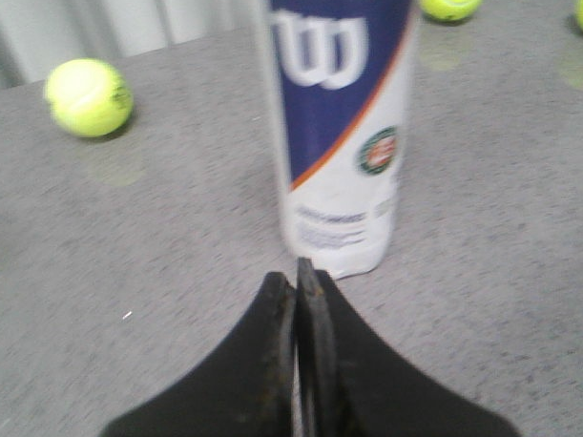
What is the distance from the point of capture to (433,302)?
0.293m

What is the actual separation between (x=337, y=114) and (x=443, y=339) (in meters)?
0.154

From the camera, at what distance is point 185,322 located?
0.304m

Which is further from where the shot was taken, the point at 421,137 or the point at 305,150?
the point at 421,137

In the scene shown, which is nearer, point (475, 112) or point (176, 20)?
point (475, 112)

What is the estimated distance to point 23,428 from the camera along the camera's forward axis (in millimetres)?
268

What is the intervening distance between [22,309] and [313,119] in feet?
0.796

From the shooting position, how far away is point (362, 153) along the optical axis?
0.222 metres

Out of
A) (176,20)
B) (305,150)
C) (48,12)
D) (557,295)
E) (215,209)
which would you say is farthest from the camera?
(176,20)

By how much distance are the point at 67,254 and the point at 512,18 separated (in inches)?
19.33

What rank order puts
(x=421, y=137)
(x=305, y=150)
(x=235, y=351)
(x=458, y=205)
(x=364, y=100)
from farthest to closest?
(x=421, y=137) > (x=458, y=205) > (x=305, y=150) > (x=364, y=100) > (x=235, y=351)

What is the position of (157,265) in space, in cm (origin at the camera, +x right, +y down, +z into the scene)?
(-9.4, 3.3, 33.4)

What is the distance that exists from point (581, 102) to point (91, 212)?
1.376 ft

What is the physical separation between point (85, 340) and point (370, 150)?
0.214 meters

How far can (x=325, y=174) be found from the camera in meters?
0.233

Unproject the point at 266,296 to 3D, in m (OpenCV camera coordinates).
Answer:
(-0.005, 0.017, 0.102)

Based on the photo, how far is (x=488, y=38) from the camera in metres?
0.475

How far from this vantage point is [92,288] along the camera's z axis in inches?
12.82

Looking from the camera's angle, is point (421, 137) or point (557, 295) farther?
point (421, 137)

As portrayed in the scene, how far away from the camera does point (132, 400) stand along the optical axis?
0.900 ft

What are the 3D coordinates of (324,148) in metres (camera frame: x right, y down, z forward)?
(0.016, -0.033, 0.220)

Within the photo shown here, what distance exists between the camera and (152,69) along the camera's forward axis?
19.68 inches

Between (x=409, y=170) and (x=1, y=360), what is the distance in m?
0.307
